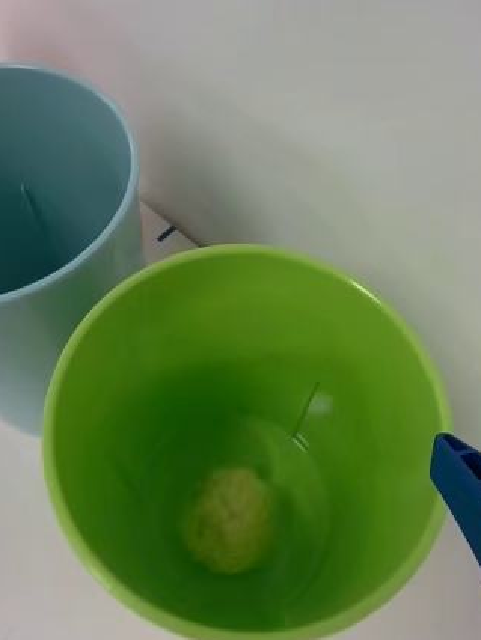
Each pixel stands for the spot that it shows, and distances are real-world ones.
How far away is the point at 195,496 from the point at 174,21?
1.085ft

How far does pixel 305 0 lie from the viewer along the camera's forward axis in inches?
12.05

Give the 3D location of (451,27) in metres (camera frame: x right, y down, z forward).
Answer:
(0.096, -0.133, 0.266)

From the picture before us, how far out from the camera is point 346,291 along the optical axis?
0.952 ft

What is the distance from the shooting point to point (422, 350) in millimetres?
271

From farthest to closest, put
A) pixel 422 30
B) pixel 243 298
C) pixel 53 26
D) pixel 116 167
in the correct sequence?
pixel 53 26 → pixel 116 167 → pixel 243 298 → pixel 422 30

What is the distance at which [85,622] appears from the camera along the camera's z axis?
1.299 feet

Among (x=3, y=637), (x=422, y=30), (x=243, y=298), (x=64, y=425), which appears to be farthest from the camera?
(x=3, y=637)

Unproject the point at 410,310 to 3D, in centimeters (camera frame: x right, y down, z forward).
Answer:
(11.4, -0.7, 40.6)

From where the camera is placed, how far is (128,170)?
31.3 cm

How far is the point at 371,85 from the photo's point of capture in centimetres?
31.3

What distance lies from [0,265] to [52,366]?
0.164 metres

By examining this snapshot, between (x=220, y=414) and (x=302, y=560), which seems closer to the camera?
(x=302, y=560)

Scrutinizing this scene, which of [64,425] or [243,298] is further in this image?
[243,298]

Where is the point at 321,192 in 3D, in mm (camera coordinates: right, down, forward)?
(53, -85, 391)

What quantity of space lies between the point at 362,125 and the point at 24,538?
0.355 metres

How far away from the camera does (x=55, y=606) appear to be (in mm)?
399

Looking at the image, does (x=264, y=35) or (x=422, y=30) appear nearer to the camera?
(x=422, y=30)

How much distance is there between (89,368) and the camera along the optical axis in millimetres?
280

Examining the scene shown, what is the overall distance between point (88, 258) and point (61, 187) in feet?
0.532

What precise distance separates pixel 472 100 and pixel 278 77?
0.397ft

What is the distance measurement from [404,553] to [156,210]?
41.2cm

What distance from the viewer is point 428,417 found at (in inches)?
10.55
